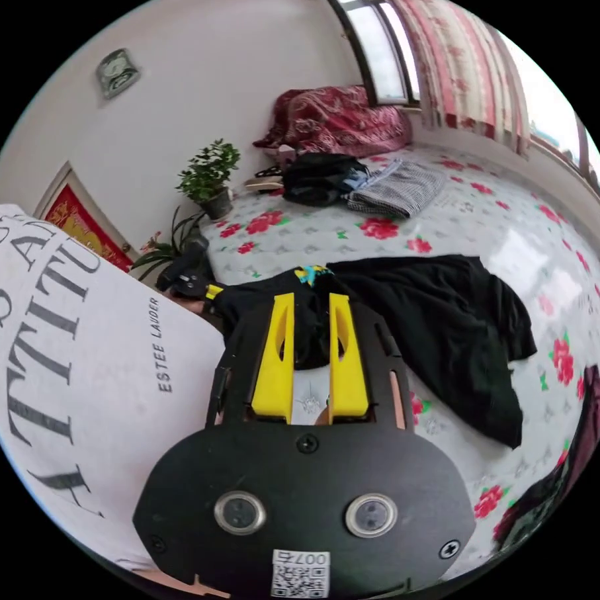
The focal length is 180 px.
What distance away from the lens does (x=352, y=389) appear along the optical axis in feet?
0.209

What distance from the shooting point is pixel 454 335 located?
28.7cm

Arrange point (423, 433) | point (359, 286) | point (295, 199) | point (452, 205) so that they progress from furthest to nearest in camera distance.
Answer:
point (295, 199) → point (452, 205) → point (359, 286) → point (423, 433)

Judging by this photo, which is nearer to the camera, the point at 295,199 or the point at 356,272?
the point at 356,272

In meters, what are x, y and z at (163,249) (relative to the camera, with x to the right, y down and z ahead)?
(-1.068, -0.393, 1.188)

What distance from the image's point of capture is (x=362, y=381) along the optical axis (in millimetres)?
66

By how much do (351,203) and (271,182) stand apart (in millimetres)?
661

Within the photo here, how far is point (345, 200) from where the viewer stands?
73.9cm

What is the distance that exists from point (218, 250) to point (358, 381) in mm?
929

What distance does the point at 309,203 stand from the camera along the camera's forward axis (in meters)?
0.842

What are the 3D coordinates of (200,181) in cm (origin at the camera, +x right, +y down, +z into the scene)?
(-56.2, -66.6, 83.3)

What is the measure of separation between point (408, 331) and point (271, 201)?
1034 mm

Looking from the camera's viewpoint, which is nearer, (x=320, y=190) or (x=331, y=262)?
(x=331, y=262)

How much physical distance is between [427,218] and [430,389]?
2.018ft

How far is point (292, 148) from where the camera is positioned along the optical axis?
108.8 centimetres

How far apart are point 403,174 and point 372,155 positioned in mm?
722

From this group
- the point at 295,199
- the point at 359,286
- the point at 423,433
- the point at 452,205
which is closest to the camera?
the point at 423,433

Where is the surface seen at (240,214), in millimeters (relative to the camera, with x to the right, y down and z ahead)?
(-372, -537, 1057)

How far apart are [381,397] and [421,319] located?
1.125 feet

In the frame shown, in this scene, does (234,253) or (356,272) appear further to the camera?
(234,253)

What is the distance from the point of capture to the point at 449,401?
253 millimetres

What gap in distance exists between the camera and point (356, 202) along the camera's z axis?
69.5 centimetres

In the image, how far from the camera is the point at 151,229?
3.711 feet
